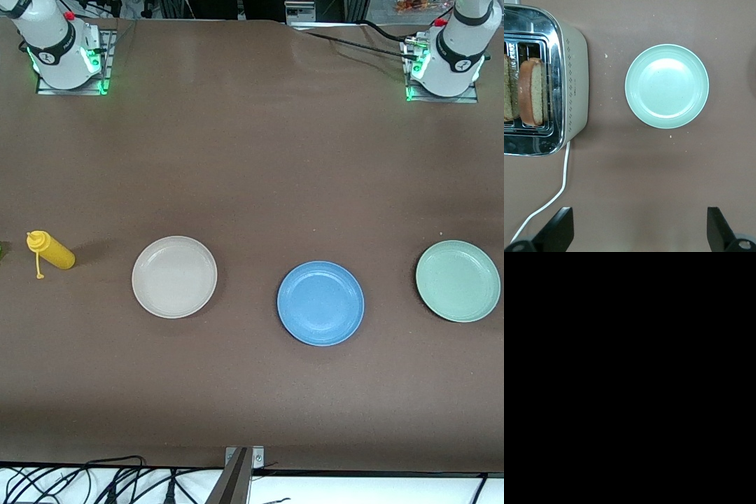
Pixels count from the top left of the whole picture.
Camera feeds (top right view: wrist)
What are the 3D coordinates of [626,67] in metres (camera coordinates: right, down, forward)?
(-0.007, -0.140, 0.549)

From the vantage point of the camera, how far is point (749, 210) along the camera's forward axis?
61.3 cm

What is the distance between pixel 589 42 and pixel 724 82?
1.113ft

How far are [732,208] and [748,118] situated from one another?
261 mm

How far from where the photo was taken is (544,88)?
15.24 inches

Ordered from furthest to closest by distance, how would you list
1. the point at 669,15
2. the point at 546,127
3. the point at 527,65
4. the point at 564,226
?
the point at 669,15
the point at 546,127
the point at 527,65
the point at 564,226

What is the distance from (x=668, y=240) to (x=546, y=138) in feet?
1.552

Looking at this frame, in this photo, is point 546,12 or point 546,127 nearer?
point 546,12

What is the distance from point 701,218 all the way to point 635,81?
1.400ft

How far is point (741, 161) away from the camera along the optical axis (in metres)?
0.581

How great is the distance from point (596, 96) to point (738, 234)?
0.564 meters

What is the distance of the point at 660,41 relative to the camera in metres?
0.529

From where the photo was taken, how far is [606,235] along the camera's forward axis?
662mm

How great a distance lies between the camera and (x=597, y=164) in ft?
2.006

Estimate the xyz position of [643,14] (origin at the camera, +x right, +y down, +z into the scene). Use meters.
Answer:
(0.031, -0.255, 0.518)

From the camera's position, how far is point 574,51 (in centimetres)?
43.8

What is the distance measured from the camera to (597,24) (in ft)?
1.742

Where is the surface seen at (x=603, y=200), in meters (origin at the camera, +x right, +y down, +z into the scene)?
(-0.070, 0.204, 0.635)

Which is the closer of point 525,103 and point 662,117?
point 525,103

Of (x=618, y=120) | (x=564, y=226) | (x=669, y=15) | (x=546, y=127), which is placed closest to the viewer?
(x=564, y=226)

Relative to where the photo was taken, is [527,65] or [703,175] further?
[703,175]

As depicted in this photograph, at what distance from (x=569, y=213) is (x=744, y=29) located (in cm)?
55.0

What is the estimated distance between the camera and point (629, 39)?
0.533 meters
